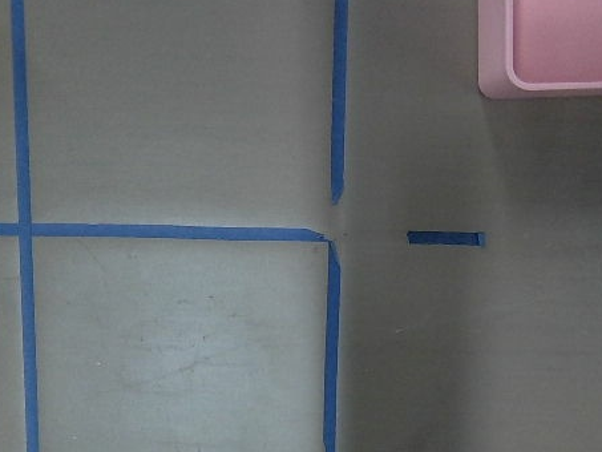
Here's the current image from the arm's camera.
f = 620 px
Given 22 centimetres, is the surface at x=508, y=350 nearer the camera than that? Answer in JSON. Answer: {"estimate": false}
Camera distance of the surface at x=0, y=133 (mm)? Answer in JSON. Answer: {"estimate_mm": 481}
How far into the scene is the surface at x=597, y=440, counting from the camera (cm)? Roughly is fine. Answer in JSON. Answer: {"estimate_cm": 48}
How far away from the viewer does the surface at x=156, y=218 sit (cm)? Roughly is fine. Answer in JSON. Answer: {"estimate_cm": 48}
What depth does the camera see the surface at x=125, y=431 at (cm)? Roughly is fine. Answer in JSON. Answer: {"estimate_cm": 49}
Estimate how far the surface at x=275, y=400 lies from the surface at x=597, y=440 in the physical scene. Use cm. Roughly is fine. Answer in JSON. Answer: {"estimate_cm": 26}
